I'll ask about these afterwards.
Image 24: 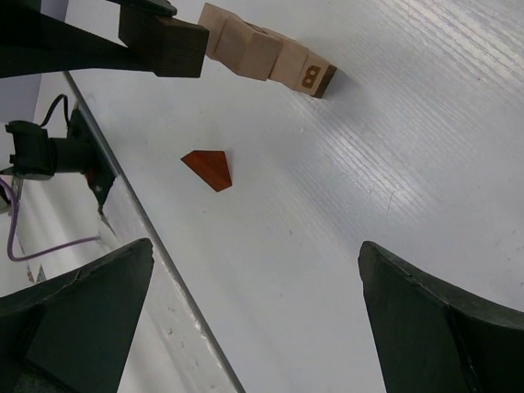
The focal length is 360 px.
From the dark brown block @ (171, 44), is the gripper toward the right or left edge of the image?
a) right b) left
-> a
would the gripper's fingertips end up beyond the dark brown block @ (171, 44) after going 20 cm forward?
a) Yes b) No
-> a
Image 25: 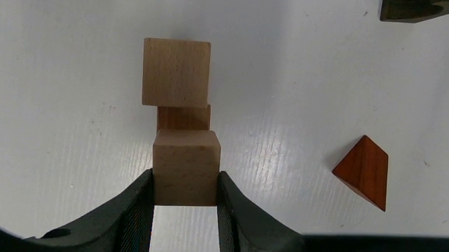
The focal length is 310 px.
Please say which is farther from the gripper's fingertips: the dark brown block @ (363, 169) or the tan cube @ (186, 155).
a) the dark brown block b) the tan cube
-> a
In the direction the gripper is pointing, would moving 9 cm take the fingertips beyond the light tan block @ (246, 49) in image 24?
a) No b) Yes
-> a
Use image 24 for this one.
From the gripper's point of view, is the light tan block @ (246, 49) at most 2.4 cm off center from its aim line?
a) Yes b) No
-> a
